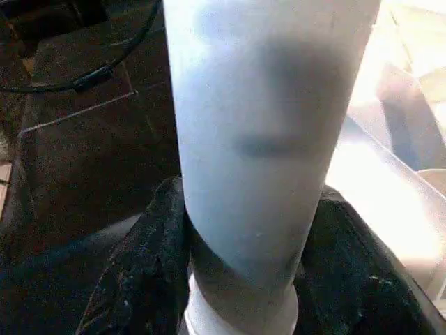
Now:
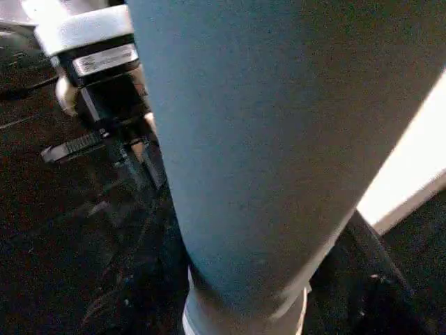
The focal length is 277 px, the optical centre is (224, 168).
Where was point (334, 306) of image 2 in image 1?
on the gripper
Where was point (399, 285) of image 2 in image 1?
on the gripper
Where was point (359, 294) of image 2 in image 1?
on the gripper
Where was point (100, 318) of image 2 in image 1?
on the gripper
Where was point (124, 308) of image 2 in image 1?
on the gripper
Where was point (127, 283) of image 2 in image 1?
on the gripper
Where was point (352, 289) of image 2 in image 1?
on the gripper
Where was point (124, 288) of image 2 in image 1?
on the gripper
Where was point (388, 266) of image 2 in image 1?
on the gripper
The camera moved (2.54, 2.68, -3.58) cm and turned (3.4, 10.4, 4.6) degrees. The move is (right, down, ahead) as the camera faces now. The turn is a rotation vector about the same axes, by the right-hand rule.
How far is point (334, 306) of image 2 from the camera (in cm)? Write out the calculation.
In image 1: it moves with the camera, so can't triangulate
Depth by eye ~ 7.4 cm
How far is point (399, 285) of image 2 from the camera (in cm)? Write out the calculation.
In image 1: it moves with the camera, so can't triangulate
Depth by eye ~ 6.1 cm
